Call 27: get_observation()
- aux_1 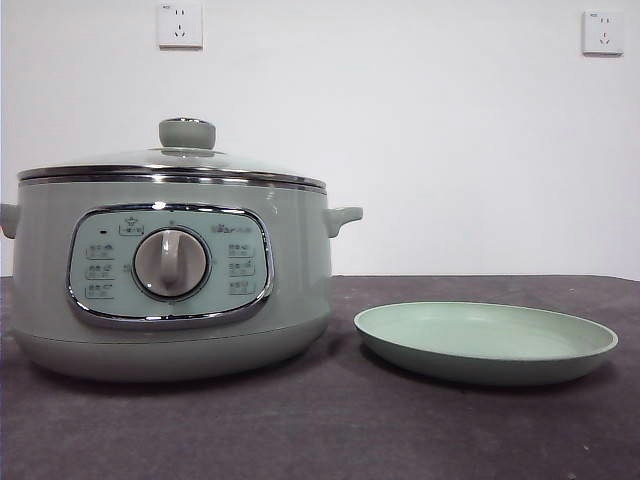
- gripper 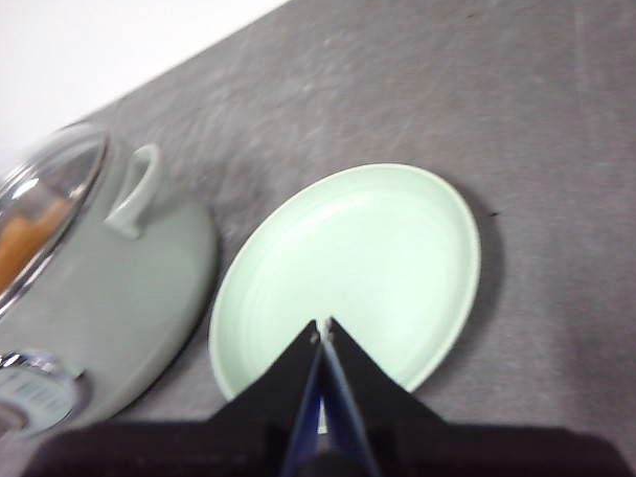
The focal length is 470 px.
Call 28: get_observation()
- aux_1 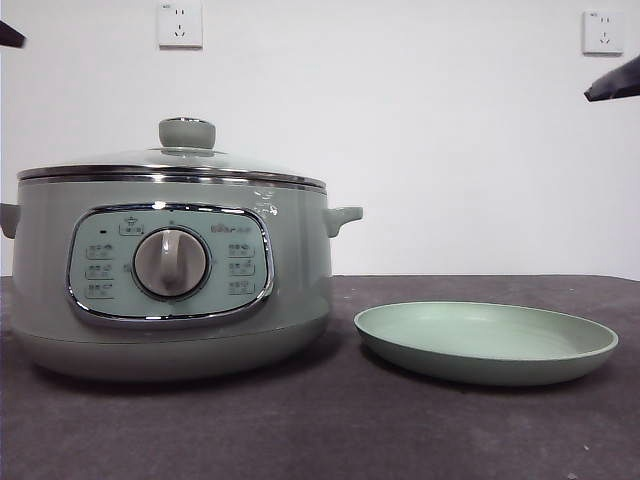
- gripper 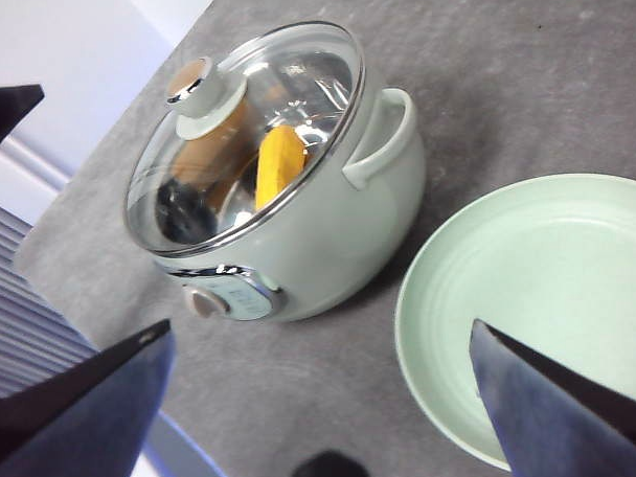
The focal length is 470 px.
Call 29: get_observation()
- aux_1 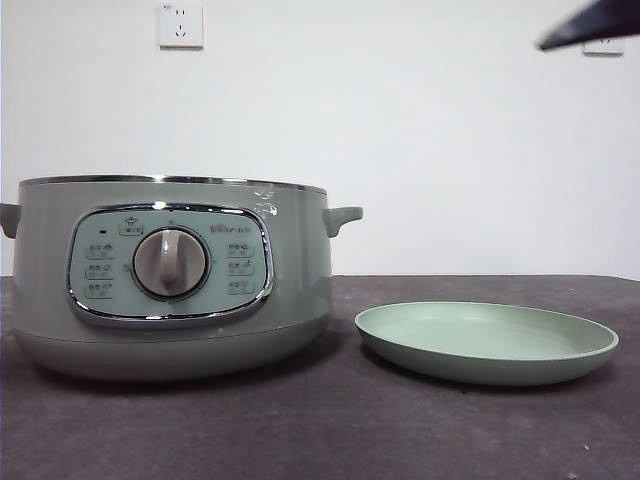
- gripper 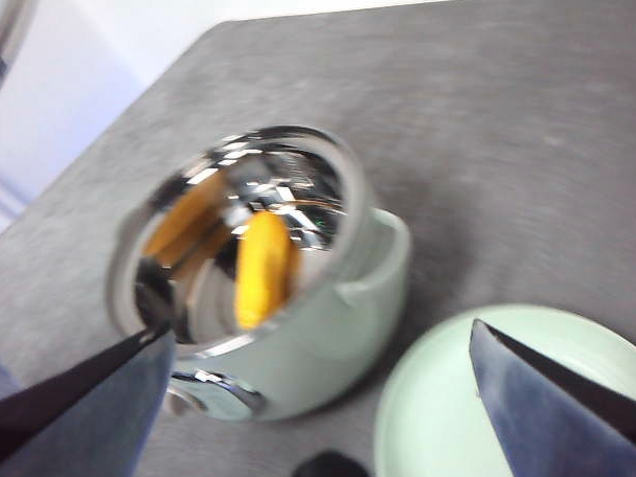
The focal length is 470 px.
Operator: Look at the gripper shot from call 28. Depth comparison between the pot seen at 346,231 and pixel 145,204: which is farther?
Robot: pixel 145,204
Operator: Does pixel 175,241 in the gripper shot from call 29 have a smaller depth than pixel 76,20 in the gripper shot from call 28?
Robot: yes
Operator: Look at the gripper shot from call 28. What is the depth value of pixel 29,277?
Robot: 79.1cm
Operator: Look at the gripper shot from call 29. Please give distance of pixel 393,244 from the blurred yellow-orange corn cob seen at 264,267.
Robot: 12.7cm
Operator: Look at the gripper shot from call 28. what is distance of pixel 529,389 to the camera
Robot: 8.6cm
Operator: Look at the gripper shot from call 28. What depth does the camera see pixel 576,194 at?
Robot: 32.8cm
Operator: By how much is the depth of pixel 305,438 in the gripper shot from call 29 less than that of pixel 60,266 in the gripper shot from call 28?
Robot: 35.4cm
